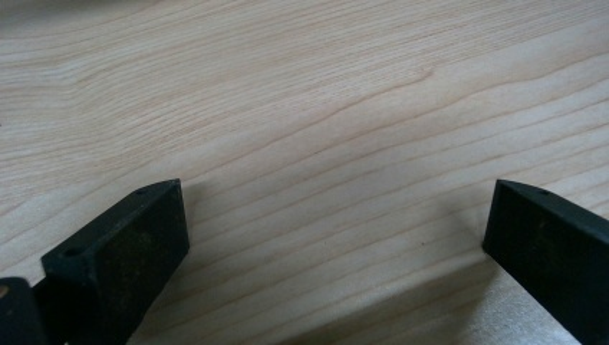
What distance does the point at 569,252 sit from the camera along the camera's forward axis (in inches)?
2.70

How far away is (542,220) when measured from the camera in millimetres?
75

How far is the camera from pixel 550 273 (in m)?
0.074

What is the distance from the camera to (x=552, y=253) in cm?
7.3

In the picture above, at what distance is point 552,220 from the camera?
0.073 m

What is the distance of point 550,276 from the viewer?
74 mm

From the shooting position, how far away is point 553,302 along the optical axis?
0.074m

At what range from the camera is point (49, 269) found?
58 mm

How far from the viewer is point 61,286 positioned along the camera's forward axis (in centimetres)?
6.1
